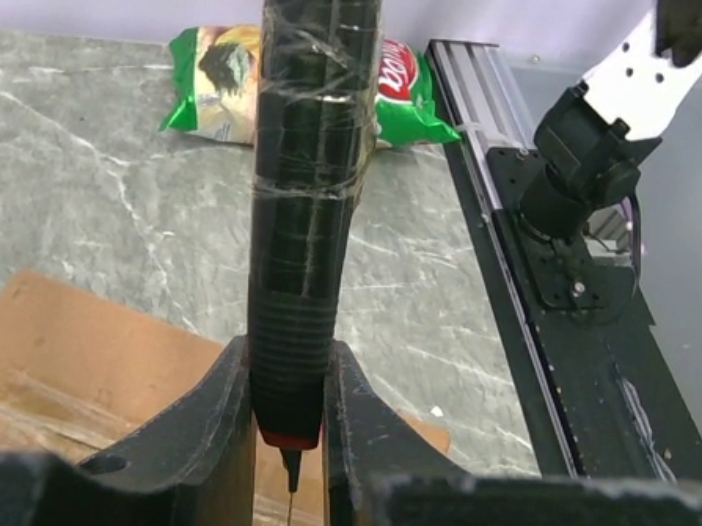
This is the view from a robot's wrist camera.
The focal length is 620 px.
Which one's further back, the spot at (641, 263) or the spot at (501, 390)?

spot at (641, 263)

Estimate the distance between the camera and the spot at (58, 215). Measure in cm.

49.9

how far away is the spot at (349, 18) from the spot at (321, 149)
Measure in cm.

2.0

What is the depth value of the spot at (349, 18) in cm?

9.3

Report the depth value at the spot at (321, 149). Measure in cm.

10.0

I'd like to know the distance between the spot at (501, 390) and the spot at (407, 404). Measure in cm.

8.3

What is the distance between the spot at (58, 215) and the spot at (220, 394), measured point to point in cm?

45.7

